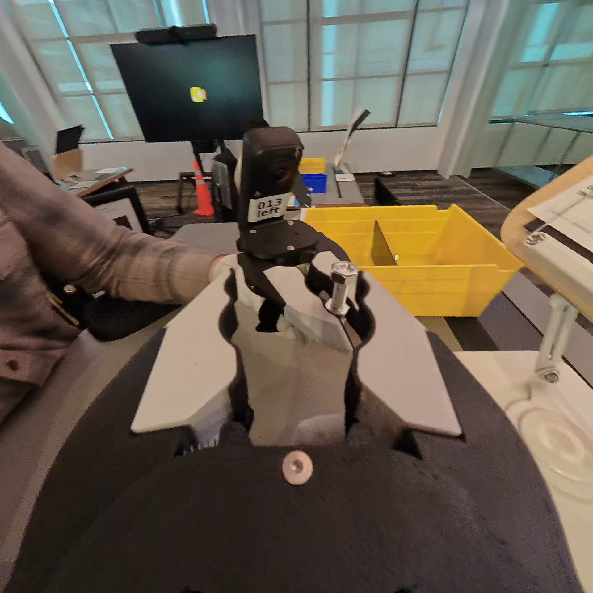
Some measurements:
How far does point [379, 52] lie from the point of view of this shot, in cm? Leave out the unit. 383.2
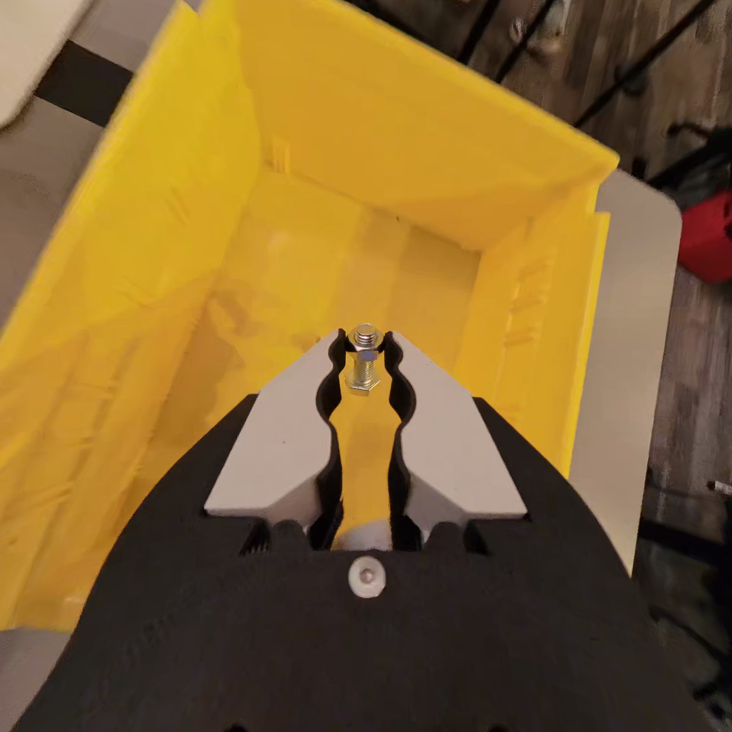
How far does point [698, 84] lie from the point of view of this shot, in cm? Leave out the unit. 213.8
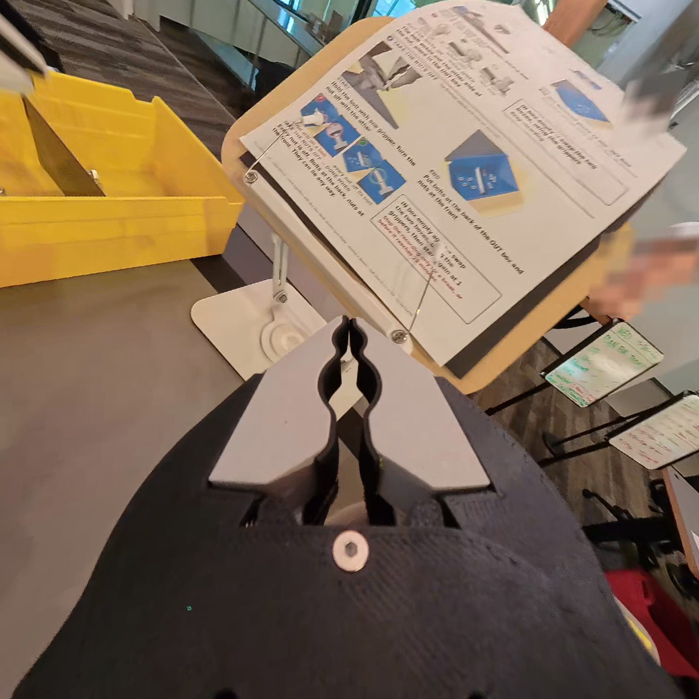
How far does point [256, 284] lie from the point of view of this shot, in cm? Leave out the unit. 43.5
